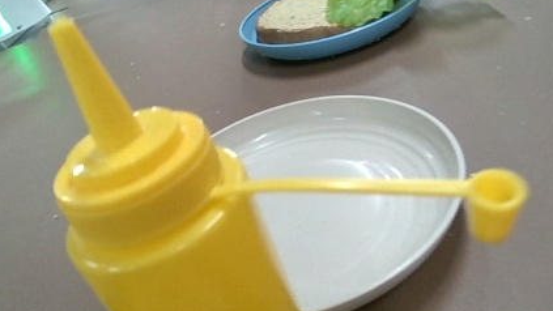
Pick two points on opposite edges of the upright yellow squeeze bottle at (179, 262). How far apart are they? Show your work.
True span ≈ 4.1 cm
Endpoints: (98, 295), (261, 229)
Apparent span = √((261 − 98)² + (295 − 229)²) = 176 px
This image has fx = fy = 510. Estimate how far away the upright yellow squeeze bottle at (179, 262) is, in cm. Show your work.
Distance from the camera = focal length × true span ÷ apparent span = 510 × 4.1 ÷ 176 = 11.9 cm
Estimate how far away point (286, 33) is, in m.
0.52
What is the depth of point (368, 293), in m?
0.22
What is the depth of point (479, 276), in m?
0.24
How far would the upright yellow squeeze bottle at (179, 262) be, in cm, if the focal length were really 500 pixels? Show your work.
Distance from the camera = focal length × true span ÷ apparent span = 500 × 4.1 ÷ 176 = 11.6 cm
